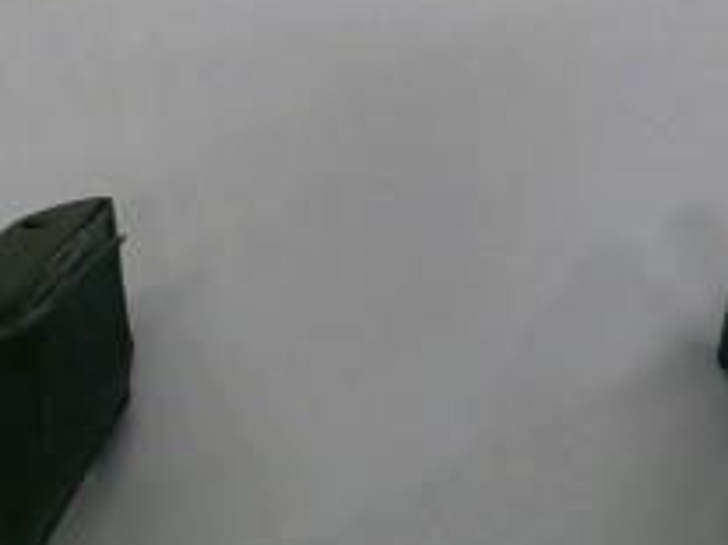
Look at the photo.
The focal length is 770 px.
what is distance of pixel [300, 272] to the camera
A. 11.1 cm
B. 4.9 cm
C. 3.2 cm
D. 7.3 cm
A
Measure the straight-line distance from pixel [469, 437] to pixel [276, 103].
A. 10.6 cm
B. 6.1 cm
B
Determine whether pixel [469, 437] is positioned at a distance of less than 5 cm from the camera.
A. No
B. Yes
A
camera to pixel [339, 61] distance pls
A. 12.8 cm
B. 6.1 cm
A
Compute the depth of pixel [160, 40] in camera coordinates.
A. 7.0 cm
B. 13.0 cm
B
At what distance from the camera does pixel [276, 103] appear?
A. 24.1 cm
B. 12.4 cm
B
